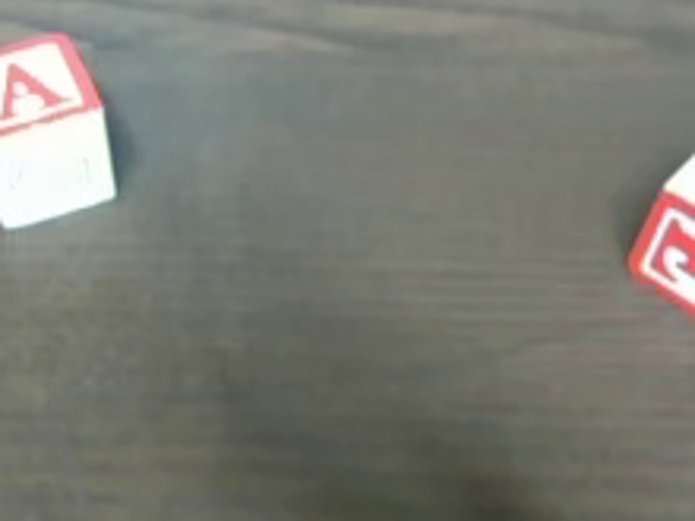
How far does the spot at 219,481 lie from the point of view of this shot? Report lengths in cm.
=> around 21.2cm
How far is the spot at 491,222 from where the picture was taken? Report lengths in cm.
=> around 26.3cm
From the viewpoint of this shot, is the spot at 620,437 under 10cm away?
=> no
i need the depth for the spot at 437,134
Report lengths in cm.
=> around 28.1cm
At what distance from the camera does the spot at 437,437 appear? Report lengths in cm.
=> around 22.3cm
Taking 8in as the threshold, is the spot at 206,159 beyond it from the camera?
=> yes
